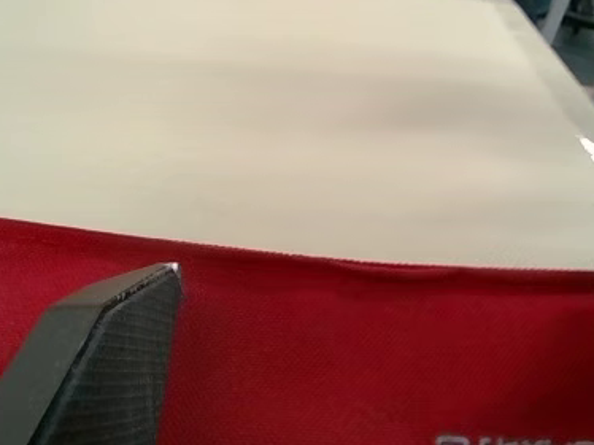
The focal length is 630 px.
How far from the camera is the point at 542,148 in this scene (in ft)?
1.090

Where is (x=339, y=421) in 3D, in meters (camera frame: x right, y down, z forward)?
(0.007, 0.034, 0.105)

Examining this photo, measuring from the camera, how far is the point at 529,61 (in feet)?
1.395

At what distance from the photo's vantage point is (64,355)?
69 millimetres

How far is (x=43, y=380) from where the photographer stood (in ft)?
0.215

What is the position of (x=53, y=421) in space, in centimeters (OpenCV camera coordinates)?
(-2.3, 1.9, 6.1)

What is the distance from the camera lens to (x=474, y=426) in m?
0.105

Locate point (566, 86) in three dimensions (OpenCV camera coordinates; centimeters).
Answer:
(18.0, -9.1, 40.3)

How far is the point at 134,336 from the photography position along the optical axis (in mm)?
81

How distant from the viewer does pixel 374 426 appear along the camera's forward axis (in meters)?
0.105

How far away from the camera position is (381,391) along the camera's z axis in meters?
0.109

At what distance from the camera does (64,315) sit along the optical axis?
0.250 feet
